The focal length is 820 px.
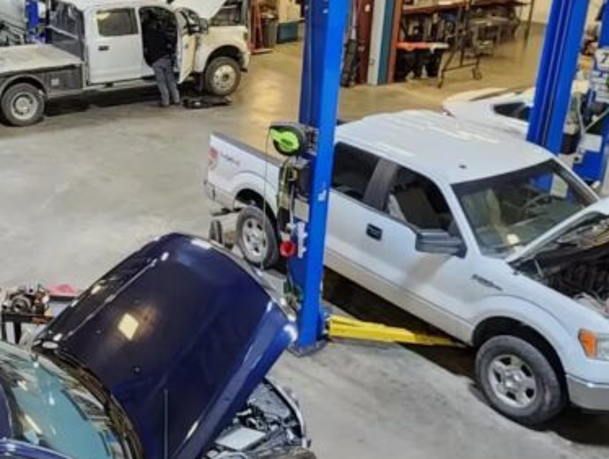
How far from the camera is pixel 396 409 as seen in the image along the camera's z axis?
5.83 m

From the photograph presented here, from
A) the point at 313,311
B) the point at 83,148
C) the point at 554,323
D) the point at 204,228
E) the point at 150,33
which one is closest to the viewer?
the point at 554,323

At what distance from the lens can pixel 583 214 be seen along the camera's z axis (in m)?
5.48

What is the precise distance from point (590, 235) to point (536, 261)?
2.02ft

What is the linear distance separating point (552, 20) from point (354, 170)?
94.2 inches

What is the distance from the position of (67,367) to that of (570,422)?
11.8 feet

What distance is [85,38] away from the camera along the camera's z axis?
12.5m

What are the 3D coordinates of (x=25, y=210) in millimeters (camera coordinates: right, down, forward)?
(-3034, -200, 8946)

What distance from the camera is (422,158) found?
6.21 m

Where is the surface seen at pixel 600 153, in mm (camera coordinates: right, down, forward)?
(3021, -771, 8360)

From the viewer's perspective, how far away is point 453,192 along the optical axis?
5912 mm

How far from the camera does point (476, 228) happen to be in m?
5.86

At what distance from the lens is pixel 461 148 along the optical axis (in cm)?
639

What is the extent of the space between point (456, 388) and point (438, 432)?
0.62 meters

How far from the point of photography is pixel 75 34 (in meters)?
12.7

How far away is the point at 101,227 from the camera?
8.58 m

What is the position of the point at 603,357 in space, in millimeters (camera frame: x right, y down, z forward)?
(1909, 817, 5192)

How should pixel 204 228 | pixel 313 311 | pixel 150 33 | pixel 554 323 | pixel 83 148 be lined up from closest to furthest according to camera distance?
pixel 554 323 → pixel 313 311 → pixel 204 228 → pixel 83 148 → pixel 150 33

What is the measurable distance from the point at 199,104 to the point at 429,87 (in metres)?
4.57

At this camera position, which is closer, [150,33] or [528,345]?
[528,345]

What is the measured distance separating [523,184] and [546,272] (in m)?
0.82

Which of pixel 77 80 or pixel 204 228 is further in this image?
pixel 77 80
